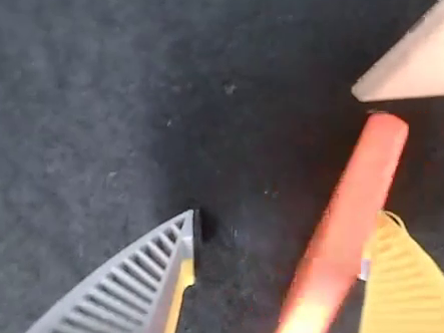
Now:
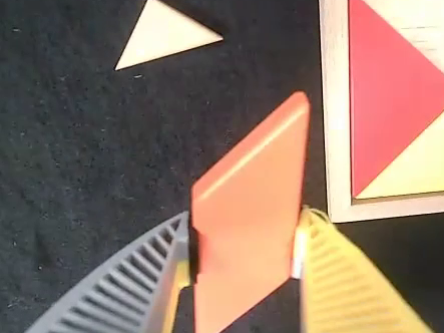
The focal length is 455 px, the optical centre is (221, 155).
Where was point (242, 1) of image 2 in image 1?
out of view
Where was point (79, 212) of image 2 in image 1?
hidden
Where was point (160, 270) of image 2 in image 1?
on the gripper
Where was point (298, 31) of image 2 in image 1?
out of view
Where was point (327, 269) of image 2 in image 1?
on the gripper
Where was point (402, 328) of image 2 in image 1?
on the gripper
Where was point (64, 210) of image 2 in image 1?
hidden
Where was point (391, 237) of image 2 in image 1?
out of view
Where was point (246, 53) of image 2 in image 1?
out of view
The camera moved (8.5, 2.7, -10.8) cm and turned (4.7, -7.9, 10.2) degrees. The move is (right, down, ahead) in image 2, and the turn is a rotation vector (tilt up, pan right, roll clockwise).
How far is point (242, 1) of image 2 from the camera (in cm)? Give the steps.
Same point in image 1: out of view, so can't triangulate
Depth by eye ≈ 19.1 cm
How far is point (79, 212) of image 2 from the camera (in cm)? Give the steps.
Same point in image 1: hidden, so can't triangulate
Depth by eye ≈ 23.4 cm
